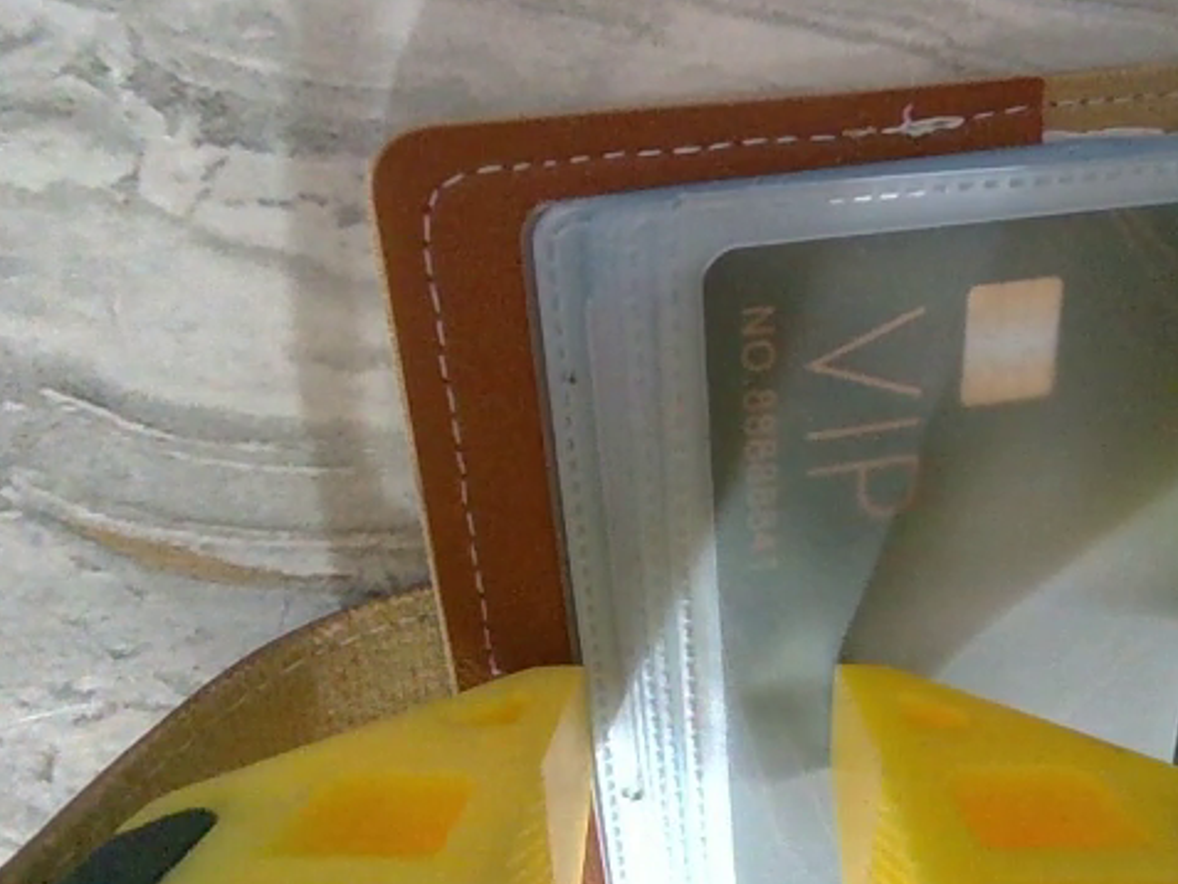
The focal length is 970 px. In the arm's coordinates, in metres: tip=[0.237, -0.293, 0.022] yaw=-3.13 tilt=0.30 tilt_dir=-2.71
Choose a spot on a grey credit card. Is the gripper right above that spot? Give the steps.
Grey credit card: at (1055, 527)
Going straight down, the gripper lands at: (709, 719)
Error right in the picture ≈ 0.032 m
Error up in the picture ≈ 0.019 m
Picture right, in the arm's axes = (cos(yaw), sin(yaw)) = (cos(-3.13), sin(-3.13)) = (-1.000, -0.012)
Picture up, in the arm's axes = (-sin(yaw), cos(yaw)) = (0.012, -1.000)
Move = error right × picture right + error up × picture up = 0.032 × (-1.000, -0.012) + 0.019 × (0.012, -1.000) = (-0.032, -0.019) m
Goal = tip + move = (0.237, -0.293) + (-0.032, -0.019) = (0.205, -0.312) m
Distance to move = √((-0.032)² + (-0.019)²) = 0.037 m
Lined up (within 0.02 m)? 0.037 ≥ 0.02, so no
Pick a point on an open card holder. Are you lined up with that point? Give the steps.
Open card holder: at (475, 428)
Going straight down, the gripper lands at: (709, 719)
Error right in the picture ≈ -0.020 m
Error up in the picture ≈ 0.031 m
Picture right, in the arm's axes = (cos(yaw), sin(yaw)) = (cos(-3.13), sin(-3.13)) = (-1.000, -0.012)
Picture up, in the arm's axes = (-sin(yaw), cos(yaw)) = (0.012, -1.000)
Move = error right × picture right + error up × picture up = -0.020 × (-1.000, -0.012) + 0.031 × (0.012, -1.000) = (0.020, -0.031) m
Goal = tip + move = (0.237, -0.293) + (0.020, -0.031) = (0.257, -0.324) m
Distance to move = √(0.020² + (-0.031)²) = 0.037 m
Lined up (within 0.02 m)? 0.037 ≥ 0.02, so no
